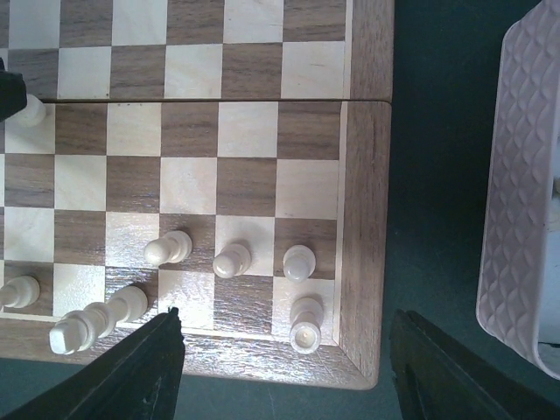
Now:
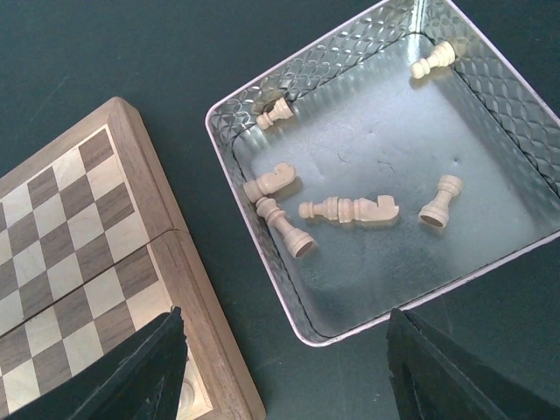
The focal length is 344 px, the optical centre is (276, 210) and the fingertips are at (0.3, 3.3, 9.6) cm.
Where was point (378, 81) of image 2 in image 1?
out of view
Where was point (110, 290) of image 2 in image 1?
[258, 133]
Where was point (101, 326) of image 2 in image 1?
[227, 173]
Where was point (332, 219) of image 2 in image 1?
out of view
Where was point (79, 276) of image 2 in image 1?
[216, 85]
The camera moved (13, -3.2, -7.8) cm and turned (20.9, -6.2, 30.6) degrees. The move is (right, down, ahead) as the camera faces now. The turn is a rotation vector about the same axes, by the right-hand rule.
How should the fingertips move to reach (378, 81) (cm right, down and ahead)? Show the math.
Match in image 1: out of view, so can't triangulate
Depth ≈ 25.4 cm
Right of the camera = (x - centre x) × depth / focal length = (378 - 276) × 25.4 / 344 = 7.5 cm
Down from the camera = (y - centre y) × depth / focal length = (81 - 210) × 25.4 / 344 = -9.5 cm
From the fingertips = (right, down, depth) - fingertips = (7.5, -9.5, 25.4) - (0.3, 3.3, 9.6) = (7.2, -12.8, 15.8) cm
Would closing now pinch that exact spot? no
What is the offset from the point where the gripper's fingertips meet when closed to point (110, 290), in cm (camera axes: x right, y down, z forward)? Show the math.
Match in image 1: (258, 133)
Lens distortion: small
Corrected for the turn = (258, 133) rotated by (-20.9, 6.2, -30.6) degrees = (291, 264)
Disparity in x = 291 - 110 = 181 px
Pixels from centre = 291 - 276 = 15 px
Depth = (focal length × move right - pixels from centre × move ahead) / disparity = (344 × 13 - 15 × (-7.8)) / 181 = (4472 - (-117)) / 181 = 4589 / 181 = 25.4 cm
Right of the camera ≈ -12.4 cm
Down from the camera ≈ 6.0 cm
From the fingertips = (right, down, depth) - fingertips = (-12.4, 6.0, 25.4) - (0.3, 3.3, 9.6) = (-12.7, 2.7, 15.8) cm
Would closing now pinch that exact spot? no
